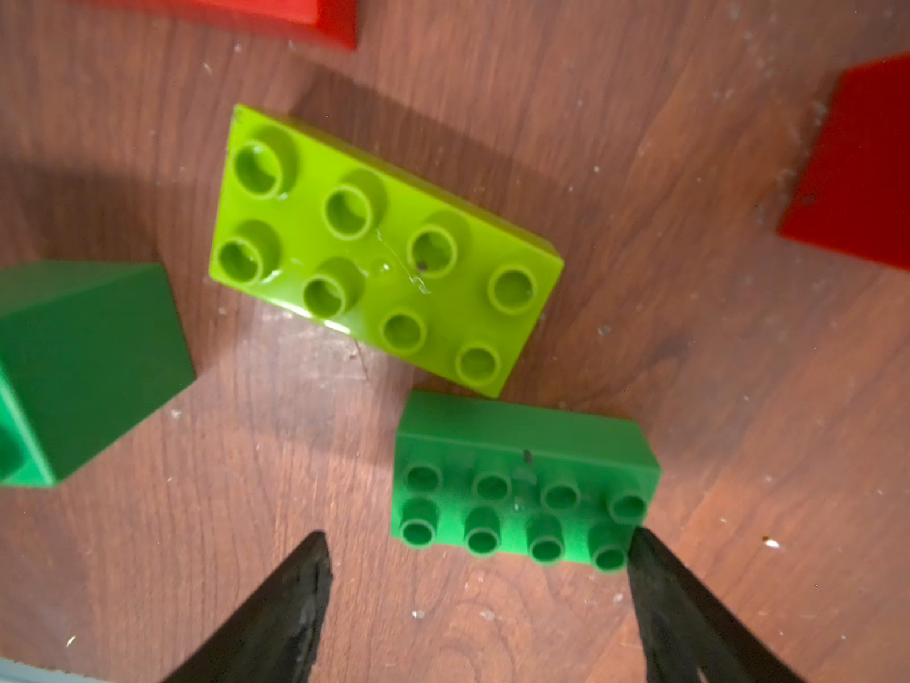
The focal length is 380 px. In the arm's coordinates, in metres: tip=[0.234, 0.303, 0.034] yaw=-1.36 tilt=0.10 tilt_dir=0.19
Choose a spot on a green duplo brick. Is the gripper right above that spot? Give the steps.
Green duplo brick: at (520, 480)
Going straight down, the gripper lands at: (484, 547)
Error right in the picture ≈ 0.008 m
Error up in the picture ≈ 0.018 m
Picture right, in the arm's axes = (cos(yaw), sin(yaw)) = (cos(-1.36), sin(-1.36)) = (0.209, -0.978)
Picture up, in the arm's axes = (-sin(yaw), cos(yaw)) = (0.978, 0.209)
Move = error right * picture right + error up * picture up = 0.008 * (0.209, -0.978) + 0.018 * (0.978, 0.209) = (0.019, -0.004) m
Goal = tip + move = (0.234, 0.303) + (0.019, -0.004) = (0.253, 0.299) m
Distance to move = sqrt(0.019^2 + (-0.004)^2) = 0.019 m
Lined up (within 0.02 m)? 0.019 < 0.02, so yes
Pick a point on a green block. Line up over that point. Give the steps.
Green block: at (342, 240)
Going straight down, the gripper lands at: (484, 547)
Error right in the picture ≈ -0.028 m
Error up in the picture ≈ 0.070 m
Picture right, in the arm's axes = (cos(yaw), sin(yaw)) = (cos(-1.36), sin(-1.36)) = (0.209, -0.978)
Picture up, in the arm's axes = (-sin(yaw), cos(yaw)) = (0.978, 0.209)
Move = error right * picture right + error up * picture up = -0.028 * (0.209, -0.978) + 0.070 * (0.978, 0.209) = (0.063, 0.042) m
Goal = tip + move = (0.234, 0.303) + (0.063, 0.042) = (0.297, 0.345) m
Distance to move = sqrt(0.063^2 + 0.042^2) = 0.076 m
Lined up to begin with (within 0.02 m)? 0.076 >= 0.02, so no
